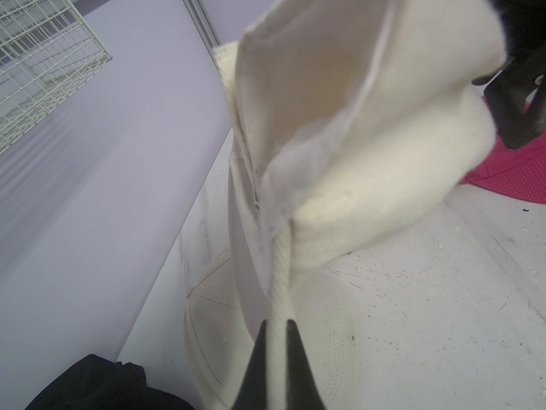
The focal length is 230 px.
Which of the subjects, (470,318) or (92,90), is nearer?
(470,318)

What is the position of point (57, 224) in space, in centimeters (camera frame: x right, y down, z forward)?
(-32.7, 2.8, 36.8)

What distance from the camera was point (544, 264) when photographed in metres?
0.27

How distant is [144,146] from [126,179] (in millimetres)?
77

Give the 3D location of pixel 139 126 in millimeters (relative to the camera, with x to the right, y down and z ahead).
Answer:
(-273, -151, 487)

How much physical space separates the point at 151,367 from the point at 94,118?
0.40 meters

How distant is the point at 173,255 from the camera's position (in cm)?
50.6

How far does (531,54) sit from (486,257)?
26.7 centimetres

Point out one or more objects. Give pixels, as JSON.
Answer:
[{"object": "soft cream fabric baseball cap", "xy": [367, 158]}]

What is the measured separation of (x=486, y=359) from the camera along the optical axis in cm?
24.8

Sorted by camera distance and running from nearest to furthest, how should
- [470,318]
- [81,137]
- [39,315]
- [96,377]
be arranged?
1. [470,318]
2. [96,377]
3. [39,315]
4. [81,137]

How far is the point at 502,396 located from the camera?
0.754 ft

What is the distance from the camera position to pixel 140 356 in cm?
40.0

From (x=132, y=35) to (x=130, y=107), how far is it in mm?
135

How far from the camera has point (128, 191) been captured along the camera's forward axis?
466 mm

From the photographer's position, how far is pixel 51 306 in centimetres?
36.1

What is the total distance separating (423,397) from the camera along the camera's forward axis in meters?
0.25

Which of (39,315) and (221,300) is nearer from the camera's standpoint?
(221,300)
